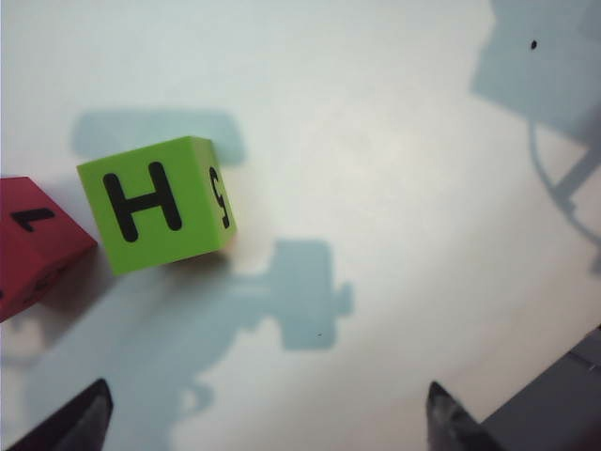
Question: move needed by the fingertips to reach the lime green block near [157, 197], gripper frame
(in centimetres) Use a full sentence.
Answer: My fingers reach the lime green block near [157, 197] once I move 5.7 centimeters to the left, 0.0 centimeters up and 10.3 centimeters forward.

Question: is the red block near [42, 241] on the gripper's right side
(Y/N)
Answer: N

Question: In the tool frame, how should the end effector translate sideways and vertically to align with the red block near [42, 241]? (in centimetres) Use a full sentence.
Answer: To line the gripper up with the red block near [42, 241] in its own frame, it should move 11.5 centimeters to the left and 2.3 centimeters down.

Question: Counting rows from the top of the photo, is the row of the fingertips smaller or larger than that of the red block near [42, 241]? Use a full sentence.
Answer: The row number is larger for the fingertips.

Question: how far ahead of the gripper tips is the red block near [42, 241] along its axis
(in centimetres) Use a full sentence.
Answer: The forward distance from the fingertips along the tool axis to the red block near [42, 241] is 10.4 centimeters.

